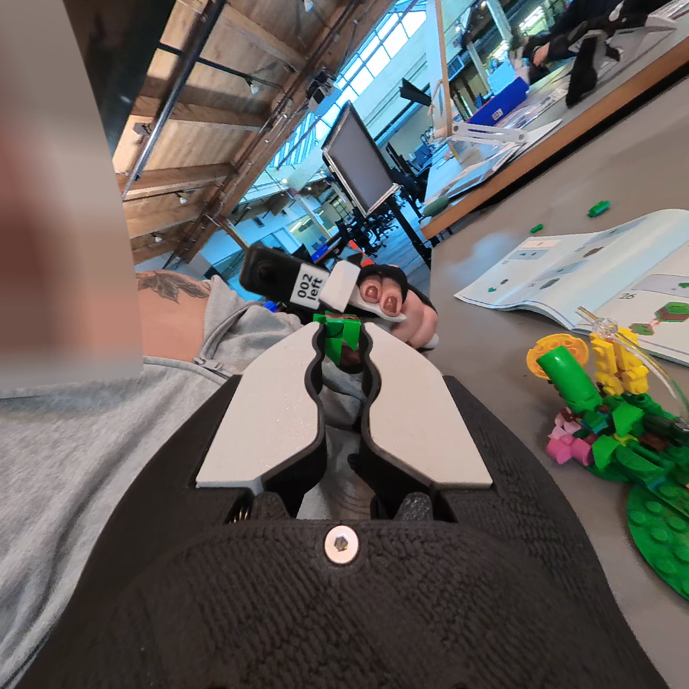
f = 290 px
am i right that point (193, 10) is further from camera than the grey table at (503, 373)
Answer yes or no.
yes
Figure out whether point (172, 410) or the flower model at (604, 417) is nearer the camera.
That would be the flower model at (604, 417).
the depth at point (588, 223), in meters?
That's 0.327 meters.
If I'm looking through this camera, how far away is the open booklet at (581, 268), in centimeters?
Roughly 24.6 centimeters.
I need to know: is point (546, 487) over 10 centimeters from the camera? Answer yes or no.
no
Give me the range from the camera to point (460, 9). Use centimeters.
It's 477.5 centimeters away.
